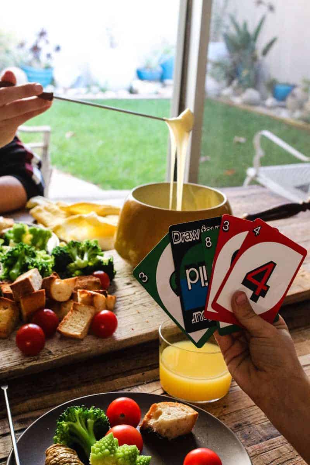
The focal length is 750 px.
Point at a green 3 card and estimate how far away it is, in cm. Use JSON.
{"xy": [166, 286], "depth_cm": 63.2}
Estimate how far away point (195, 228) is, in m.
0.625
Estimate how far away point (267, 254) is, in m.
0.621
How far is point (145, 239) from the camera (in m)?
0.833
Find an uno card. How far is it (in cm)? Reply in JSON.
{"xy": [191, 269], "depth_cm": 63.3}
